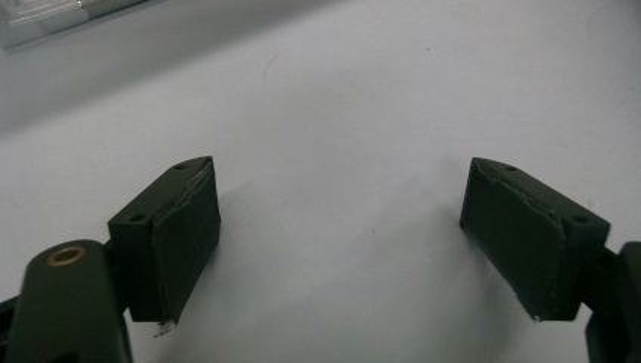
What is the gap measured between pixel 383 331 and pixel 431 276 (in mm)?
22

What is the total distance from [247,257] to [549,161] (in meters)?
0.110

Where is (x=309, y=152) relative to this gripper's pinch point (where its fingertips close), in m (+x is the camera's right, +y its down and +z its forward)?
(-0.014, -0.012, 0.005)

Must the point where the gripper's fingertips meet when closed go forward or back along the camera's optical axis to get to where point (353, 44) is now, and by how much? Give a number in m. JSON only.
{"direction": "forward", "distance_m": 0.028}

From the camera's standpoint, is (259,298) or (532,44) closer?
(259,298)

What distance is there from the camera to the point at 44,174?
11.2 centimetres

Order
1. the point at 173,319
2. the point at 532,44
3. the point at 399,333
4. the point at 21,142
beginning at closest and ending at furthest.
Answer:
the point at 173,319 < the point at 399,333 < the point at 21,142 < the point at 532,44

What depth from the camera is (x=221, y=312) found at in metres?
0.094

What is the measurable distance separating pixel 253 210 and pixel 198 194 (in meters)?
0.030

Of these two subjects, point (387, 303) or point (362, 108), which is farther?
point (362, 108)

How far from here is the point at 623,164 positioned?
0.116 meters

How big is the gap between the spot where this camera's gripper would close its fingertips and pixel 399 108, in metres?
0.039

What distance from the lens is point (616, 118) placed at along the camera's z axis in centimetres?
12.5

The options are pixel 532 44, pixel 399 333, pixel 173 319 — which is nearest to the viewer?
pixel 173 319

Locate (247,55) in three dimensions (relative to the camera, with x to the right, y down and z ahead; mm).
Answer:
(-31, -53, 136)

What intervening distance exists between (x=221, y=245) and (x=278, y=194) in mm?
24

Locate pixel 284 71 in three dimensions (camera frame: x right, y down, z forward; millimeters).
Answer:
(-14, -44, 132)

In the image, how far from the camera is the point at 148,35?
140mm

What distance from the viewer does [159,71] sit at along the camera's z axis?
0.432ft

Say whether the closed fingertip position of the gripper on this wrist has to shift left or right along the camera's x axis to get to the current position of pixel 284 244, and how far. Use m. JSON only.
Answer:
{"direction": "left", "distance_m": 0.021}

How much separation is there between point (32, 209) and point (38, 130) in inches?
1.25

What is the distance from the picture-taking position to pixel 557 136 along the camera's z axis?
121 mm

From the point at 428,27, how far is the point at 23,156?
16.6cm

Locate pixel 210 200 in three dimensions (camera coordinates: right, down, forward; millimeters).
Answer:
(-30, 5, 89)

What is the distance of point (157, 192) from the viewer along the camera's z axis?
7.0 centimetres

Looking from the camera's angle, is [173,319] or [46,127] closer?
[173,319]

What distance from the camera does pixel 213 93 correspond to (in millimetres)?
127
